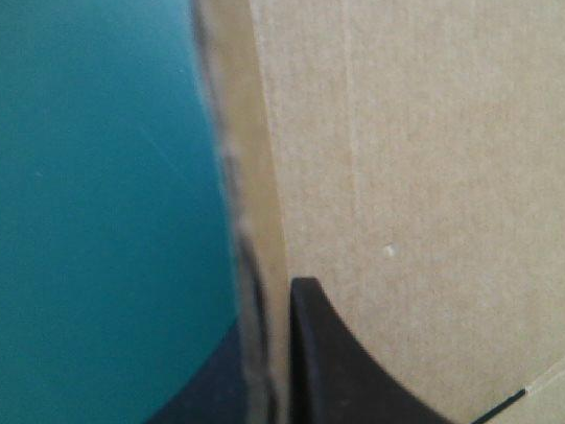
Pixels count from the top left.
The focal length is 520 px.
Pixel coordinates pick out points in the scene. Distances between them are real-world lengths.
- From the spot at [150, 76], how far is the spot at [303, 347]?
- 8.9 inches
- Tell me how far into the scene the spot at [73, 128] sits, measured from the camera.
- 11.2 inches
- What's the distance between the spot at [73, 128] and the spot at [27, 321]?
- 4.5 inches
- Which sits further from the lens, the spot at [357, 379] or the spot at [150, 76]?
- the spot at [150, 76]
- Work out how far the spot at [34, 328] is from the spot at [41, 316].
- 0.3 inches
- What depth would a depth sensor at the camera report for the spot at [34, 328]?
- 11.9 inches
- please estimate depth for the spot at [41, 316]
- 11.8 inches
